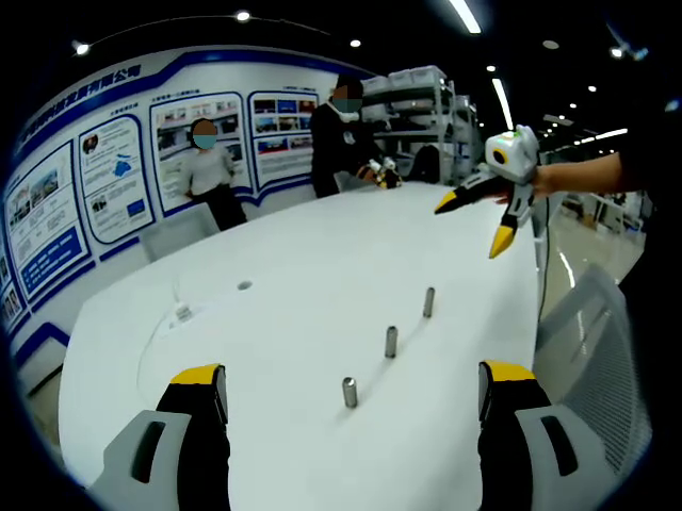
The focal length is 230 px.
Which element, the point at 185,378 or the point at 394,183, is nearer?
the point at 185,378

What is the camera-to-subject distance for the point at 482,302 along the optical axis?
38.1cm

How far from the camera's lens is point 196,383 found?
7.0 centimetres

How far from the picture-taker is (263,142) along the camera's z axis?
1987 millimetres

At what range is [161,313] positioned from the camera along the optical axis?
0.410 meters

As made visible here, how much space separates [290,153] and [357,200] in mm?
1530

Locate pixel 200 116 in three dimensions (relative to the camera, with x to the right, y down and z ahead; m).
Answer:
(-1.326, -1.308, 1.400)

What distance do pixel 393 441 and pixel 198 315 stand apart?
17.54 inches

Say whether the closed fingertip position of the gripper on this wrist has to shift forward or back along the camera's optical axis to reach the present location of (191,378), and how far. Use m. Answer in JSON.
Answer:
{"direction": "back", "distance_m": 0.043}

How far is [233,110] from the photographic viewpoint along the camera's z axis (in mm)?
1611

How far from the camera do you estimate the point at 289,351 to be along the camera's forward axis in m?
0.326

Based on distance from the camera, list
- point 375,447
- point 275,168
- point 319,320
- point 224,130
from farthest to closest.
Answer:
point 275,168
point 224,130
point 319,320
point 375,447

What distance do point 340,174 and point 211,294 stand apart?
4.076ft

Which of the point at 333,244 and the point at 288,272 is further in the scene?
the point at 333,244

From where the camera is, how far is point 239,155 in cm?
185.3

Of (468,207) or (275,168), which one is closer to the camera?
(468,207)

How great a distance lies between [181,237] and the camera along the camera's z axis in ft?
2.758

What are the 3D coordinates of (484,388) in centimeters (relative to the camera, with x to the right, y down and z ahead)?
(6.4, 6.0, 8.0)

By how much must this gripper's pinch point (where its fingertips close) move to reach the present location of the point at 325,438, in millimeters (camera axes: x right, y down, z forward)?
(-29, 145, 85)

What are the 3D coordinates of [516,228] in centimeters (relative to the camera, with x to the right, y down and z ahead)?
(22.3, -4.4, 23.6)

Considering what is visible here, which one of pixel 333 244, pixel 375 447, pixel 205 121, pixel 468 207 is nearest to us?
pixel 375 447

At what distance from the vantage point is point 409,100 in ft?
7.493

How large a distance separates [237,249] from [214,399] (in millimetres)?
749

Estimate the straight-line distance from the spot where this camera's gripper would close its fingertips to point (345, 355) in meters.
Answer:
0.217

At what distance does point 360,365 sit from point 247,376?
0.555 feet

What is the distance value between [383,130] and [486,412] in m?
2.495

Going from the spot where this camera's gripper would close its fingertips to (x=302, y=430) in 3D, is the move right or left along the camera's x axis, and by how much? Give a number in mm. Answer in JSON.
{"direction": "left", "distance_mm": 58}
